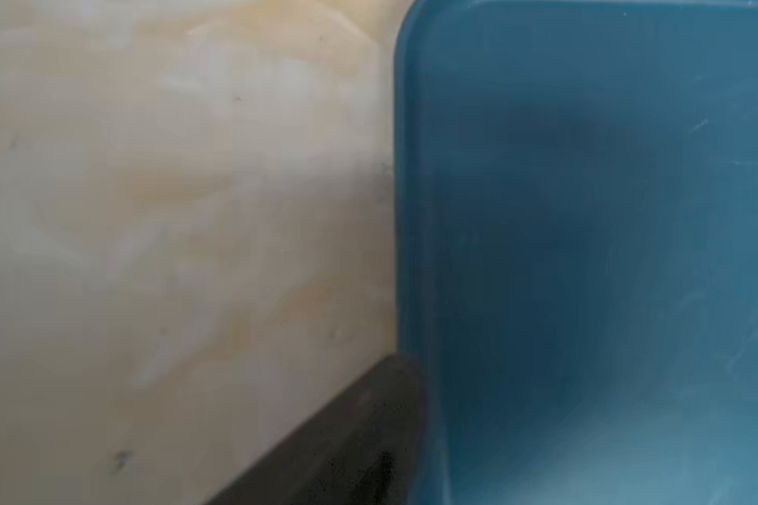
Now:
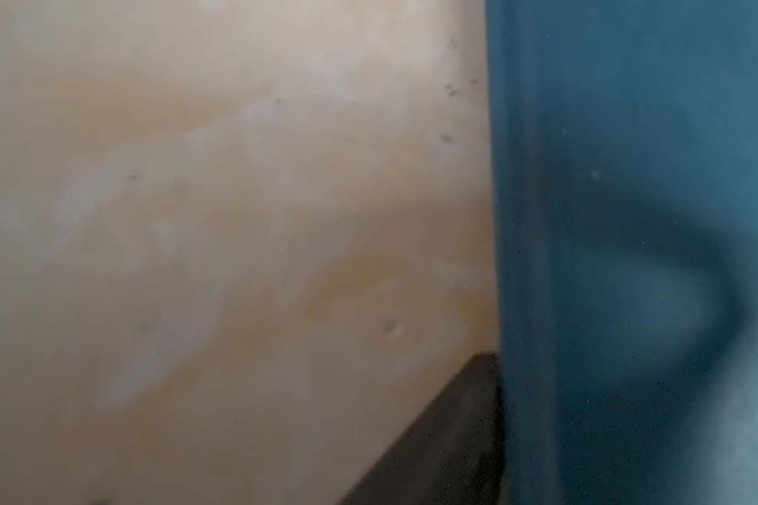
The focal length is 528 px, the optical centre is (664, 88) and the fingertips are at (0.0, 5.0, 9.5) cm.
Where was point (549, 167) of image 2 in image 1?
[439, 228]
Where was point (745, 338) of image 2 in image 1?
[590, 351]
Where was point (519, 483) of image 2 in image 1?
[418, 435]
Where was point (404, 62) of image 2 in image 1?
[353, 148]
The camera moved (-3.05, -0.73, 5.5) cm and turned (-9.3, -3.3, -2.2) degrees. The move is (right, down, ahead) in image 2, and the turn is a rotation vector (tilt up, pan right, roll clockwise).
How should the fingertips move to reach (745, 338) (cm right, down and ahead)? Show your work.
In image 1: (590, 351)
Lens distortion: small
Without the rotation = (590, 351) rotated by (9.3, 3.3, 2.2) degrees = (617, 248)
Disparity in x = 617 - 745 = -128 px
Pixels from centre = 617 - 664 = -47 px
Depth = (focal length * move right - pixels from centre * move ahead) / disparity = (528 * (-3.05) - (-47) * 5.5) / (-128) = (-1610.4 - (-258.5)) / (-128) = -1351.9 / (-128) = 10.6 cm
Right of the camera ~ 1.6 cm
Down from the camera ~ 4.7 cm
From the fingertips = (right, down, depth) - fingertips = (1.6, 4.7, 10.6) - (0.0, 5.0, 9.5) = (1.6, -0.3, 1.1) cm
Between the fingers? maybe
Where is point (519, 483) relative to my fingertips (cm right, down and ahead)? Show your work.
In image 1: (418, 435)
Lens distortion: small
Without the rotation = (418, 435) rotated by (9.3, 3.3, 2.2) degrees = (462, 309)
Disparity in y = 309 - 483 = -174 px
Pixels from centre = 309 - 88 = 221 px
Depth = (focal length * move down - pixels from centre * move ahead) / disparity = (528 * (-0.73) - 221 * 5.5) / (-174) = (-385.44 - 1215.5) / (-174) = -1600.94 / (-174) = 9.2 cm
Right of the camera ~ -2.6 cm
Down from the camera ~ 6.5 cm
From the fingertips = (right, down, depth) - fingertips = (-2.6, 6.5, 9.2) - (0.0, 5.0, 9.5) = (-2.6, 1.5, -0.3) cm
Between the fingers? maybe
